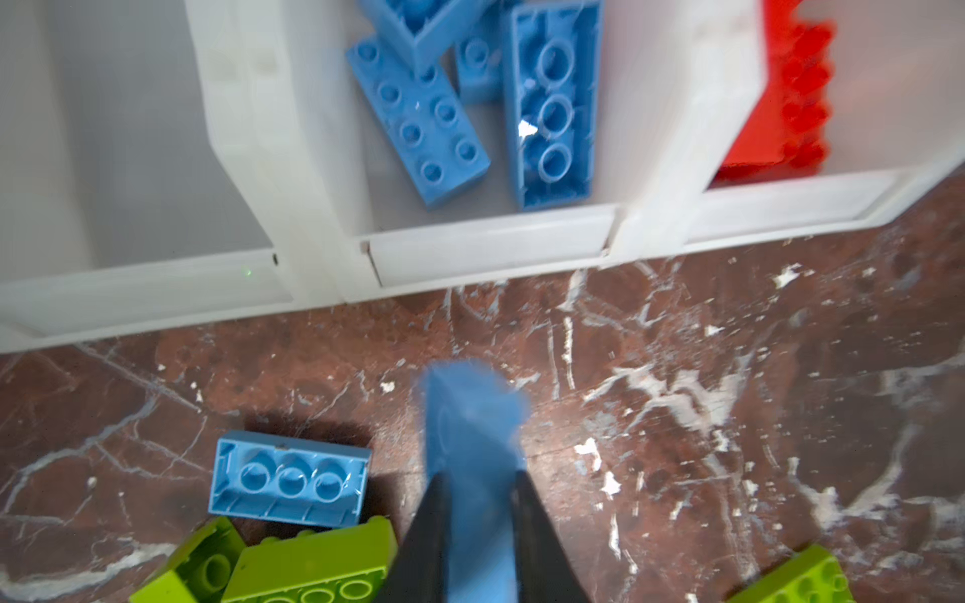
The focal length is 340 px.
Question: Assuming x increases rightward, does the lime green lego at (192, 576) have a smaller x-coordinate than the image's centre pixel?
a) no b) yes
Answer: b

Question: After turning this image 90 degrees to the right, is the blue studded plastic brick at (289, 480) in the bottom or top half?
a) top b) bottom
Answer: a

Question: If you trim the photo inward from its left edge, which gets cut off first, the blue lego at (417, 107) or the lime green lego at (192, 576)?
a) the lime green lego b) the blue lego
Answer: a

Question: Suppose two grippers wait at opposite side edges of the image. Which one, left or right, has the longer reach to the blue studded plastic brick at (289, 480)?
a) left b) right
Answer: b

